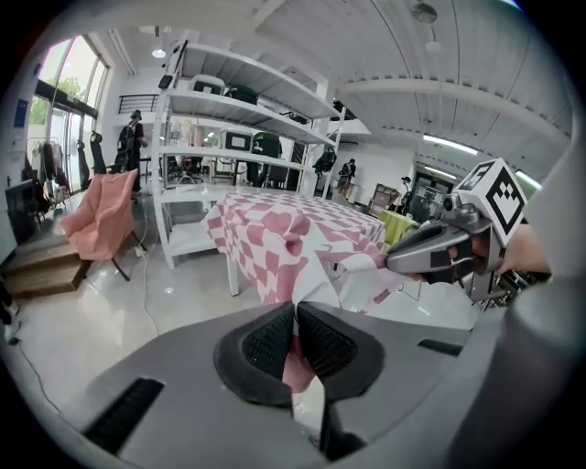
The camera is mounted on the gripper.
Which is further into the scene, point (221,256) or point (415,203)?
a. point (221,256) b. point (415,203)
b. point (415,203)
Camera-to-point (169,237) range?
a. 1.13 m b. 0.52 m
a. 1.13 m
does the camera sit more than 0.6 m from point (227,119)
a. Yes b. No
a. Yes
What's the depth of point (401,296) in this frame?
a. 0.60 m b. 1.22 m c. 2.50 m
b. 1.22 m
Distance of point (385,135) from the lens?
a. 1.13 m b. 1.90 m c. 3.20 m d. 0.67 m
c. 3.20 m
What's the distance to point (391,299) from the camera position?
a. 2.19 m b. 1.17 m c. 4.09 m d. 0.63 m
b. 1.17 m
